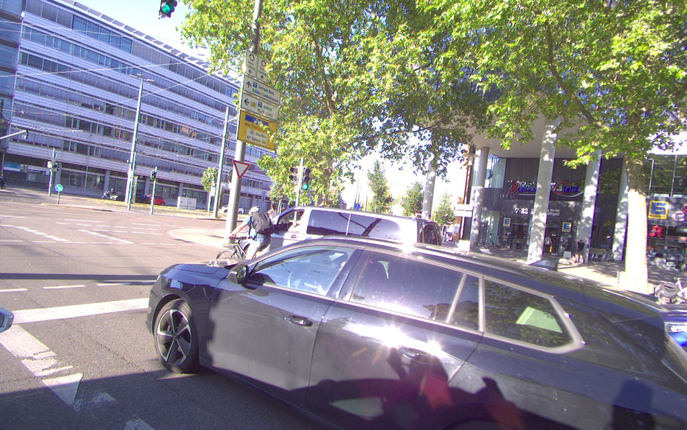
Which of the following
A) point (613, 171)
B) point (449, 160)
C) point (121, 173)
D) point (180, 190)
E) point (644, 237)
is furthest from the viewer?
point (180, 190)

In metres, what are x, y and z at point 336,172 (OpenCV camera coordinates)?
(-0.42, -2.40, 16.88)

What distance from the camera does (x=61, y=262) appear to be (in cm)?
726

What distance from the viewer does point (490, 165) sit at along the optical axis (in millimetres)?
40380

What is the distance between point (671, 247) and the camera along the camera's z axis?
35.5 metres

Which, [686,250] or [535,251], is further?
[686,250]

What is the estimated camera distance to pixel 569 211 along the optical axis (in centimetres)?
3058

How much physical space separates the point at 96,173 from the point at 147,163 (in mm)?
7336

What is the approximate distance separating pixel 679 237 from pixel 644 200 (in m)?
26.9

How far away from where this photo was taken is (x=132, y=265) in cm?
796

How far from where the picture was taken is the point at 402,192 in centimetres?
4902

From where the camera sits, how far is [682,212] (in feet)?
99.3

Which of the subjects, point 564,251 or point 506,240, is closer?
point 564,251

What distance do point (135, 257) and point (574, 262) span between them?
28.3 m

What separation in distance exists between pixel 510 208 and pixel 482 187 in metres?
3.38

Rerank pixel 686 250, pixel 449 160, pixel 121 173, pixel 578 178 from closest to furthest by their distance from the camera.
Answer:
pixel 449 160, pixel 686 250, pixel 578 178, pixel 121 173

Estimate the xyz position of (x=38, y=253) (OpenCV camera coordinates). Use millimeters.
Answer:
(-6837, 624, 7884)

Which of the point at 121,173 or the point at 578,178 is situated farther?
the point at 121,173

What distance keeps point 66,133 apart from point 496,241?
58877mm

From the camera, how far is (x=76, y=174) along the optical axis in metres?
52.3

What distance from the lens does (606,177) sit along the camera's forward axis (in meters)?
37.0

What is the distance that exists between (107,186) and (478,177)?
53804 millimetres

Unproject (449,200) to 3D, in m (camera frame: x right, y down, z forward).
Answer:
(15.85, -3.54, 53.45)
